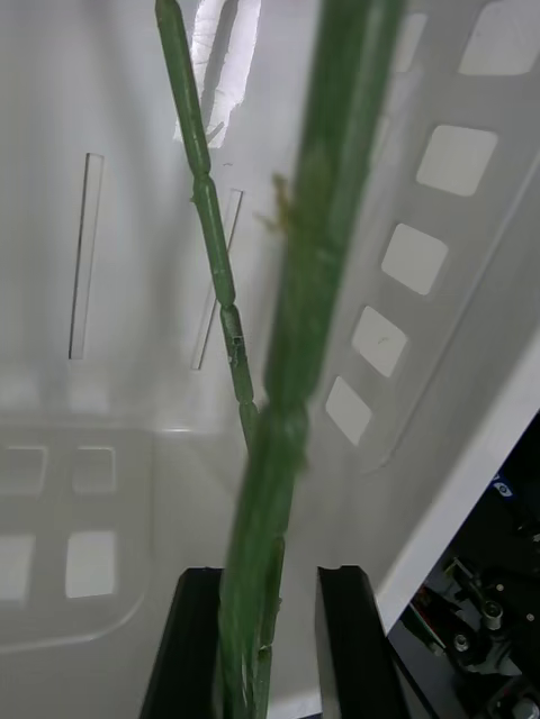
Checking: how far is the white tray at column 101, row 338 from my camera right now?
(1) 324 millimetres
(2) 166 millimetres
2
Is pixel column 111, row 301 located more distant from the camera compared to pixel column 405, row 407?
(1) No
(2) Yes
2
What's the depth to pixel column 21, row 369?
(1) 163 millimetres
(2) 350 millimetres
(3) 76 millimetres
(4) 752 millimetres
1
